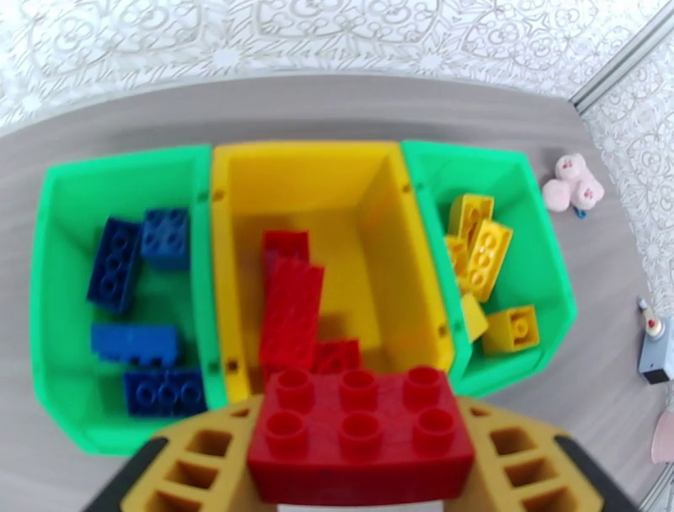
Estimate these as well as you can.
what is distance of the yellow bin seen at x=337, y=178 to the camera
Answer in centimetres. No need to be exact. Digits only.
24
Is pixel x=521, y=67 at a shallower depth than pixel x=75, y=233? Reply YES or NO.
NO
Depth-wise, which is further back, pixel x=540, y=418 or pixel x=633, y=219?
pixel x=633, y=219
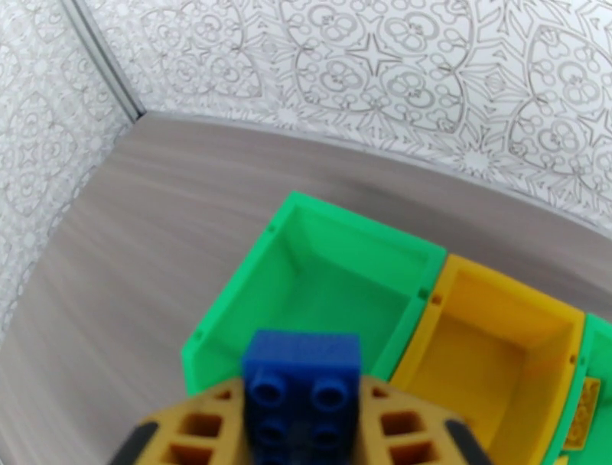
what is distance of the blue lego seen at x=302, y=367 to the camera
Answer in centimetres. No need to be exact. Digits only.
7
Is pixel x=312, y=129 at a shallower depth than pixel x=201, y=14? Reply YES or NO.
NO
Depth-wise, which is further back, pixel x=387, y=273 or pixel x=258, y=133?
pixel x=258, y=133
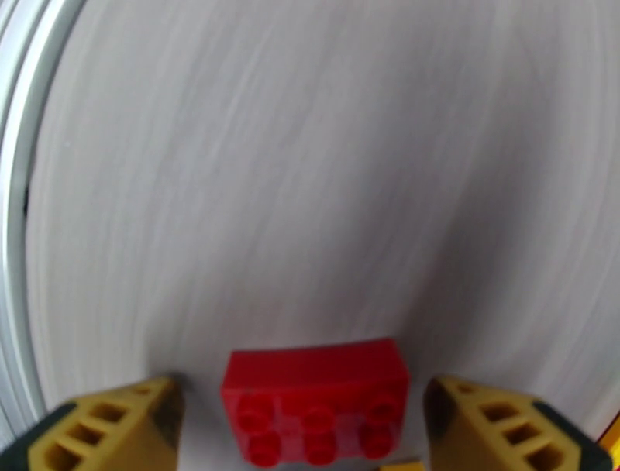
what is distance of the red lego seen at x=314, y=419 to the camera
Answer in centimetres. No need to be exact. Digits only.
7
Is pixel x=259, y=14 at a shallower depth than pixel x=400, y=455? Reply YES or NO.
YES
